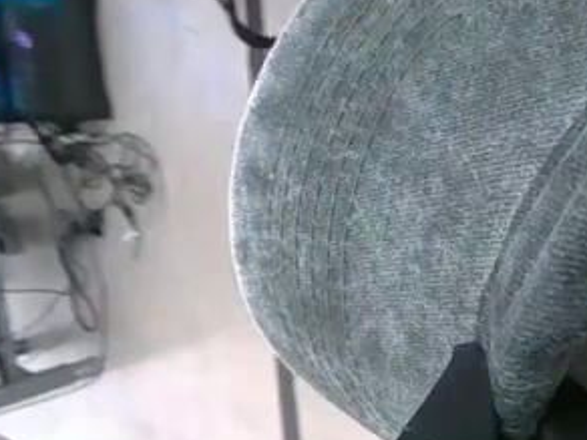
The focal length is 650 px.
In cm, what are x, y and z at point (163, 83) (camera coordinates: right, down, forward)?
(-38.8, -42.4, 218.2)

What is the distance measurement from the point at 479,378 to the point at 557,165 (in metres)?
0.034

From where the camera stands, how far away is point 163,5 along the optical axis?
212.7 cm

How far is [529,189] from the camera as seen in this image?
9.7cm

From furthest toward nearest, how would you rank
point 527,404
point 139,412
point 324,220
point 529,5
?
point 139,412 > point 324,220 > point 529,5 > point 527,404

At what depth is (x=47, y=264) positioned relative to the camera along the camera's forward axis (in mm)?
2827

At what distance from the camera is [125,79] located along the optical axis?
2.321 m

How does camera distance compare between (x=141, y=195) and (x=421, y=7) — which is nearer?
(x=421, y=7)

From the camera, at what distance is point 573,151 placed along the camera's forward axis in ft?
0.294

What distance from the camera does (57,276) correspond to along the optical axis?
9.188 feet

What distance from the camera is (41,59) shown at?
2276 millimetres

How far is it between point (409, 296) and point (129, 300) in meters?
2.471

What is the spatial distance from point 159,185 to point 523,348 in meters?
2.236

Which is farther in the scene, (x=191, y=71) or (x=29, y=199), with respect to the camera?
(x=29, y=199)

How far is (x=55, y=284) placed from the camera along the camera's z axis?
282.7 cm

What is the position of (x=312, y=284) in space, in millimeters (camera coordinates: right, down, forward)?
(4, 13, 136)

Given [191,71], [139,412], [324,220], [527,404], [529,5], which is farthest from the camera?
[139,412]

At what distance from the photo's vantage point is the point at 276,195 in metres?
0.139

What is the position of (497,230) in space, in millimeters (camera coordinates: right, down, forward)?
(33, 2, 102)

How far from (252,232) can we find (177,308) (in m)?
2.215

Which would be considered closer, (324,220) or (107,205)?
(324,220)

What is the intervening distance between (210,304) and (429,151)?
82.77 inches

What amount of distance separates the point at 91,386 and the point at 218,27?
5.235 feet
